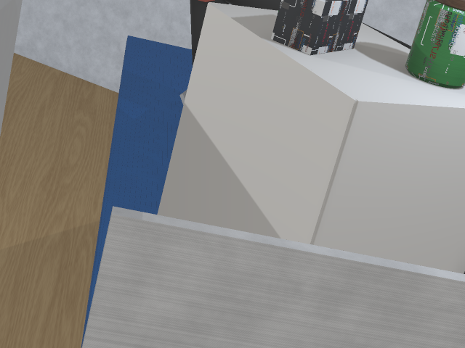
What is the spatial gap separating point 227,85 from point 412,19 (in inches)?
132.44

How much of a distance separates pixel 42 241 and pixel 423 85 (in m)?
2.475

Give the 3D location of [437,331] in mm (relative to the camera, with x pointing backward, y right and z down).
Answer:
(-1080, 237, 183)

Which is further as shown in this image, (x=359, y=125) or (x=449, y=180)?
(x=449, y=180)

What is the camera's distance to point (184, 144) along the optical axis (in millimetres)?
1479

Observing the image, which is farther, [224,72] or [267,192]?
[224,72]

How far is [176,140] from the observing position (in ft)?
4.935

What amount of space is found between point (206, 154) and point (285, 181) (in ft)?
0.701

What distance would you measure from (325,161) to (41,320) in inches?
81.26

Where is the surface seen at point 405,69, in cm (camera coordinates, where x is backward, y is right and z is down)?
(-133.3, 24.7, -14.9)

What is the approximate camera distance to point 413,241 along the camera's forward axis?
1284 millimetres

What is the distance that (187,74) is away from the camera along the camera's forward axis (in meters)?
2.765

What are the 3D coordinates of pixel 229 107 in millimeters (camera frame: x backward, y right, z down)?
(-1366, -5, -97)

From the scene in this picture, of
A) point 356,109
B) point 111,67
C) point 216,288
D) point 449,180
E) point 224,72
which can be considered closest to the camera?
point 216,288

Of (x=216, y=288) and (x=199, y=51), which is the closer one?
(x=216, y=288)

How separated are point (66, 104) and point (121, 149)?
290.9 cm

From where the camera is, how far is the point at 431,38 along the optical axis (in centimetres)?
127.4

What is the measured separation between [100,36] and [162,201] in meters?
3.854

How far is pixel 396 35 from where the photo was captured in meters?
4.605

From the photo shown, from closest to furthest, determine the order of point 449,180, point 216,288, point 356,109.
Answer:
1. point 216,288
2. point 356,109
3. point 449,180

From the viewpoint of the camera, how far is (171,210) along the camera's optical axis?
4.974 feet

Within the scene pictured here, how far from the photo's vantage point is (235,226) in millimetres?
1349

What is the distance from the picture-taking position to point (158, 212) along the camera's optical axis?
5.096ft
